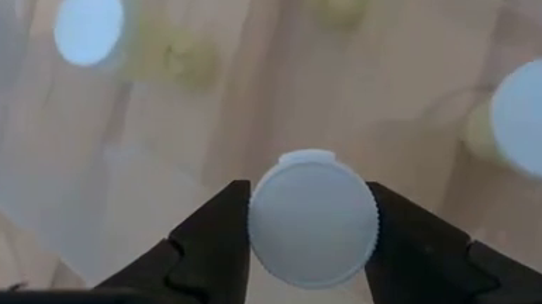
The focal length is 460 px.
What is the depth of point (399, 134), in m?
0.171
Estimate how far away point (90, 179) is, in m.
0.209
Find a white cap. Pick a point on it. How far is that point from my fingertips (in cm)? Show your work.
Where the fingertips would meet: at (309, 208), depth ≈ 11.0 cm
White cap: at (314, 213), depth ≈ 8.8 cm
Forward = object depth - fingertip depth = 8.8 - 11.0 = -2.2 cm
Right of the fingertips ≈ -0.1 cm
Down from the fingertips ≈ -0.3 cm
Distance = sqrt(forward^2 + right^2 + down^2) = sqrt((-2.2)^2 + (-0.1)^2 + (-0.3)^2) = 2.2 cm
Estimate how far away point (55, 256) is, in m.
0.212
